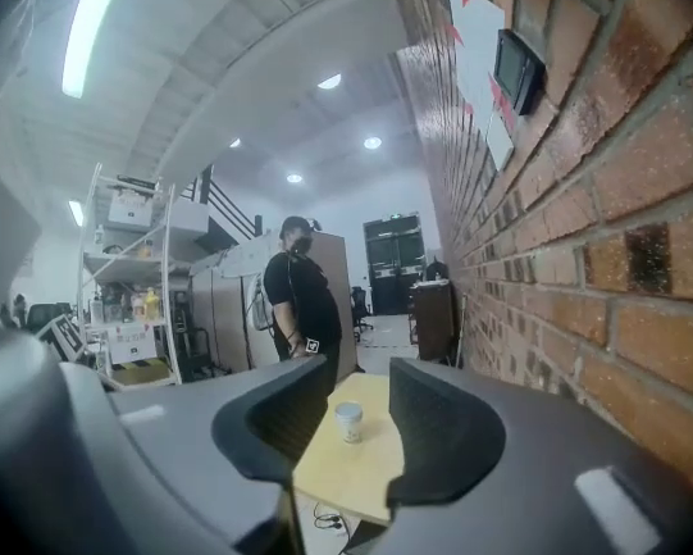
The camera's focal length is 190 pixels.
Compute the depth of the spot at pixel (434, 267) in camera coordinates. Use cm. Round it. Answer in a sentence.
The spot at pixel (434, 267) has a depth from the camera of 321 cm.
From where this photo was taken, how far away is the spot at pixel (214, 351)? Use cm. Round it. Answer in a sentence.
The estimated depth of the spot at pixel (214, 351) from the camera is 279 cm.
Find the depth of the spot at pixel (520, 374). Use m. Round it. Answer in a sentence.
The distance from the camera to the spot at pixel (520, 374) is 0.32 m.
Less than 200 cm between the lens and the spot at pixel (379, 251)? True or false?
False.
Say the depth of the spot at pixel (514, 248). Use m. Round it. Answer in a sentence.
In this image, the depth of the spot at pixel (514, 248) is roughly 0.32 m.
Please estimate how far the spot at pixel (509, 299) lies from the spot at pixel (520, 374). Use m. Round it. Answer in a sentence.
The distance from the spot at pixel (509, 299) to the spot at pixel (520, 374) is 0.18 m.
